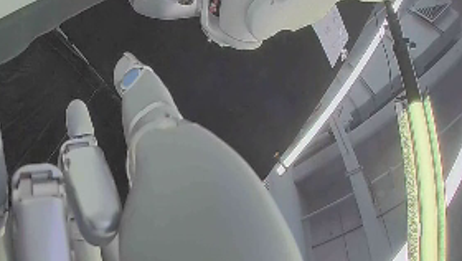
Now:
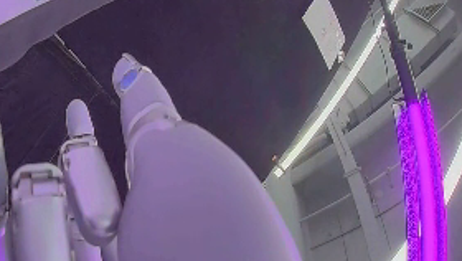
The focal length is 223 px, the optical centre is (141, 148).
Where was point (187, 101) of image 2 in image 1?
[189, 99]
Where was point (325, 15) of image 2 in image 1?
[329, 13]
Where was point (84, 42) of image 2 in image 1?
[88, 35]
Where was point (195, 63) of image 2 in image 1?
[198, 59]
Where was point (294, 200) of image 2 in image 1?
[296, 198]
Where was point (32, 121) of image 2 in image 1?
[34, 114]
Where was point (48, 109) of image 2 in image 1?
[50, 104]
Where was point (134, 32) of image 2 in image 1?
[137, 27]
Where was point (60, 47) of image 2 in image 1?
[62, 41]
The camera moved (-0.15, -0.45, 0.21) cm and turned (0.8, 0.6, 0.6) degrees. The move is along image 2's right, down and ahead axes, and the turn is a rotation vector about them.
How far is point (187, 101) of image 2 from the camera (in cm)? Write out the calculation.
Same point in image 1: (189, 99)
Lens distortion: too large to triangulate
Estimated depth ≈ 102.3 cm
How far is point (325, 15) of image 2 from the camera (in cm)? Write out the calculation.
Same point in image 1: (329, 13)
Lens distortion: too large to triangulate
Estimated depth ≈ 79.4 cm
